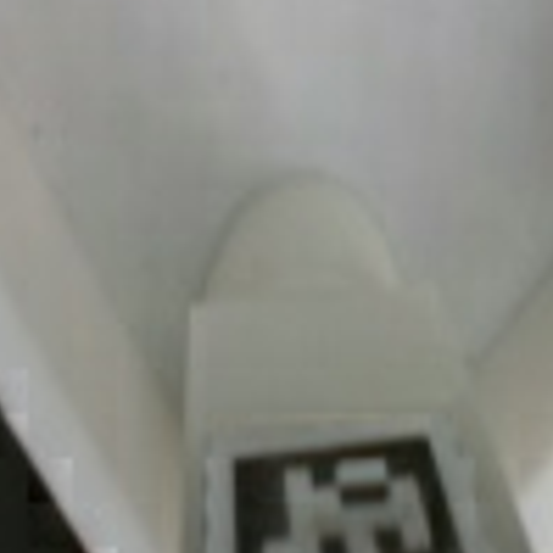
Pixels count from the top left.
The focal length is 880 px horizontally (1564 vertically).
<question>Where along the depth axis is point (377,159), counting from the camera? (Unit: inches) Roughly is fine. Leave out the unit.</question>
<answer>5</answer>
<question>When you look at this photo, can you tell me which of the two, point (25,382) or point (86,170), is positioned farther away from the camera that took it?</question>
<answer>point (86,170)</answer>
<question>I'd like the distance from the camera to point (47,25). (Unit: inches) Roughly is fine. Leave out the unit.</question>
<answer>5</answer>
